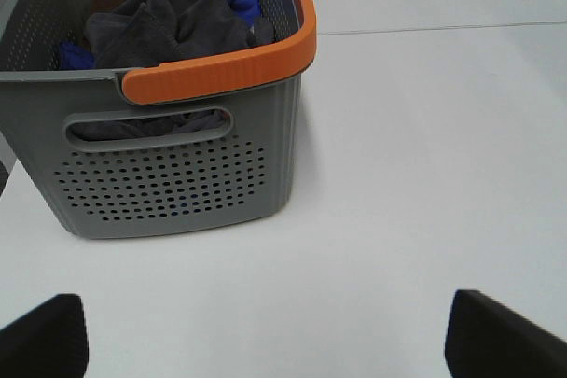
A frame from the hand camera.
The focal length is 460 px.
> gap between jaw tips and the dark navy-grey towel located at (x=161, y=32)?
That's about 41cm.
